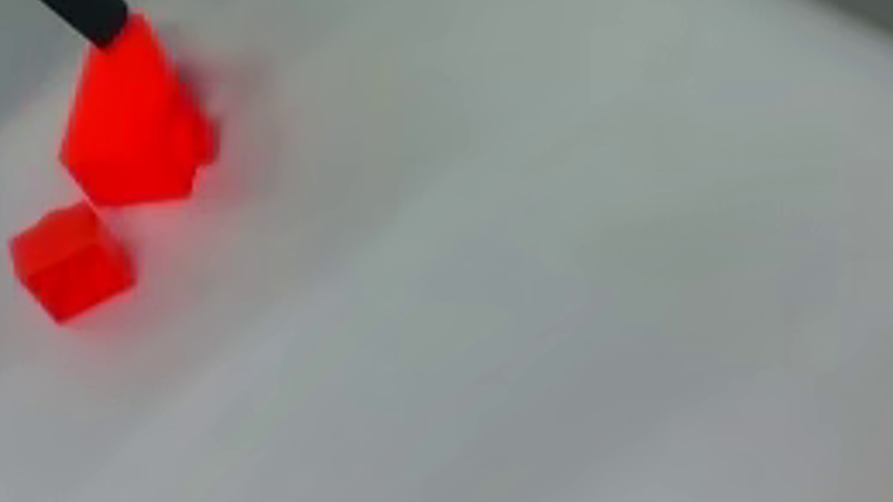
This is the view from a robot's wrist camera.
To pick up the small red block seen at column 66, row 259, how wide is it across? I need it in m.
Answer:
0.017 metres
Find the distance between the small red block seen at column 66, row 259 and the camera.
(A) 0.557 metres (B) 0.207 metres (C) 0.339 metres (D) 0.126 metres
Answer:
C
